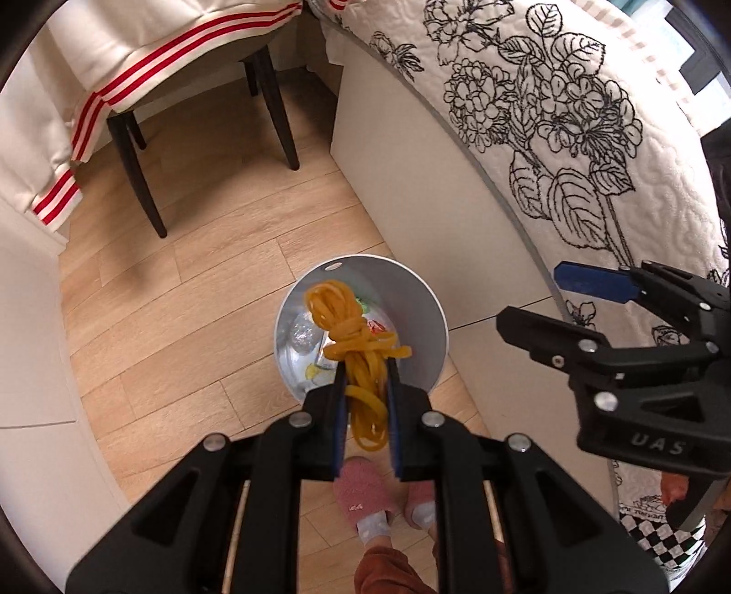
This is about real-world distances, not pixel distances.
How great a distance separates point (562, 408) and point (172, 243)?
0.902 meters

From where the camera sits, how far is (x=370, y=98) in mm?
423

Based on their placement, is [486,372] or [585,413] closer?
[585,413]

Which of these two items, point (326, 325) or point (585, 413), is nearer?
point (585, 413)

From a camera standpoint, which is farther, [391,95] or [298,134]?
[298,134]

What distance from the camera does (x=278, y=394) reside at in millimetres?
561

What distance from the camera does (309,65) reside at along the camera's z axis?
0.782 metres

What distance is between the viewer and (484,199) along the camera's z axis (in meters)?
0.330

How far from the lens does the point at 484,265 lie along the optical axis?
396 mm

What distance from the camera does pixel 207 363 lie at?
1.784 feet

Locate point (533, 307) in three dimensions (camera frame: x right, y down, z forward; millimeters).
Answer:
(227, 15, 335)

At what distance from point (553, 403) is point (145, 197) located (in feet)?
2.918

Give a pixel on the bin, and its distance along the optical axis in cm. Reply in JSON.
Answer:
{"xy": [425, 297], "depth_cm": 38.8}

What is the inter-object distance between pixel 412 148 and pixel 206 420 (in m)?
0.686

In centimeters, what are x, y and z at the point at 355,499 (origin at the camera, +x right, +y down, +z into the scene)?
(-2.4, 43.1, 48.4)

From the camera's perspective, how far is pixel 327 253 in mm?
659

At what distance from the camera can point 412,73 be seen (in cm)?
29.4

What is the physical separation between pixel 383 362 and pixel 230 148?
2.772 feet
